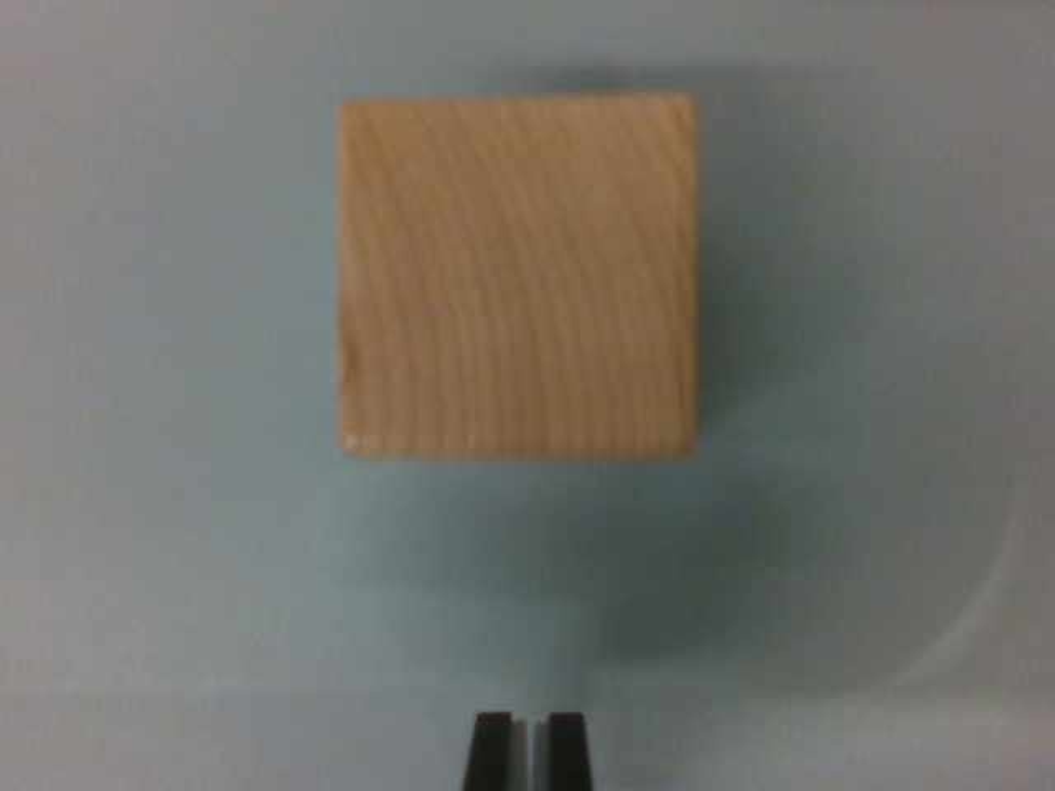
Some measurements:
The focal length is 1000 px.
Q: Jaw opening for the light wooden cube at column 518, row 277, in cm?
A: Width-wise, the light wooden cube at column 518, row 277 comes in at 4.3 centimetres.
Q: What's the camera's distance to the light wooden cube at column 518, row 277, in cm?
A: The light wooden cube at column 518, row 277 lies at roughly 12.1 centimetres from the camera.
